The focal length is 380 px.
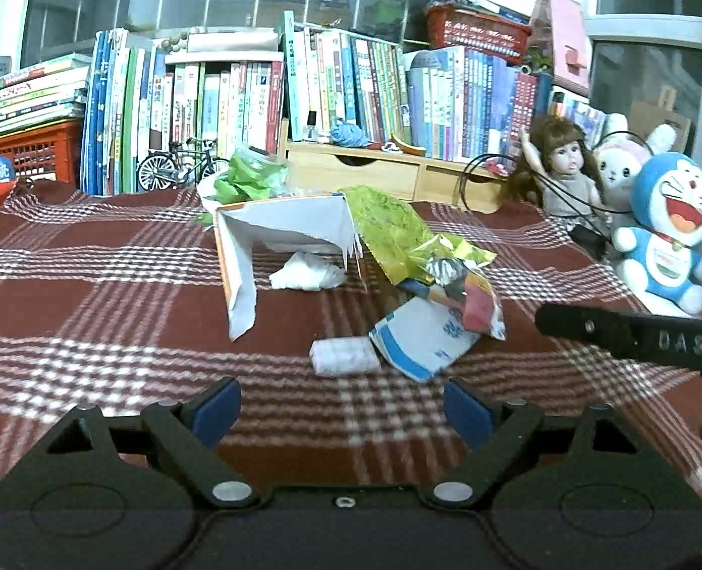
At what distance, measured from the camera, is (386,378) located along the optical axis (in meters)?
0.24

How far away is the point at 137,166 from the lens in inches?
21.89

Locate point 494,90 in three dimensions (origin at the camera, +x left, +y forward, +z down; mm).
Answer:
(-286, 640, -388)

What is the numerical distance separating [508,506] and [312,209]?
0.20m

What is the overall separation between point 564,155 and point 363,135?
364 mm

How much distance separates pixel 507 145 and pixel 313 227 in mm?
634

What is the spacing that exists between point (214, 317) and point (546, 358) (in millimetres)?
269

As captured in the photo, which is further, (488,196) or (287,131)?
(488,196)

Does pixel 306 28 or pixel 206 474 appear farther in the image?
pixel 306 28

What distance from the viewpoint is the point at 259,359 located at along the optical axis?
0.24 meters

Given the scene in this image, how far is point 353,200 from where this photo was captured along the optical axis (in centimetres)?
34.8

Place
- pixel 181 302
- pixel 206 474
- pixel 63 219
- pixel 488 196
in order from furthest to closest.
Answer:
1. pixel 488 196
2. pixel 63 219
3. pixel 181 302
4. pixel 206 474

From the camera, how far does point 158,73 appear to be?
1.661 feet

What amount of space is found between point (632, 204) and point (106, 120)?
885 millimetres

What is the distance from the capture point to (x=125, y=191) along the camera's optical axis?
0.56m

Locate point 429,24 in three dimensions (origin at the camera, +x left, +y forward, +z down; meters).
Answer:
(-0.165, 0.635, -0.542)

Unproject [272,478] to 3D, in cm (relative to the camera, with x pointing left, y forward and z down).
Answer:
(3.8, 16.2, 9.3)

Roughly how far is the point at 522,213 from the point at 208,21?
81.7cm

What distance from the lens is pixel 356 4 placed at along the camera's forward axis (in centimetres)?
72.9

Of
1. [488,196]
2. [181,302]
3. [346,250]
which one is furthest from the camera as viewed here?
[488,196]

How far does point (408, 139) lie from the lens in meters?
0.68

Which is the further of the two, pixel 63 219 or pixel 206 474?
pixel 63 219

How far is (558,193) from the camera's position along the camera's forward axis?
21.80 inches
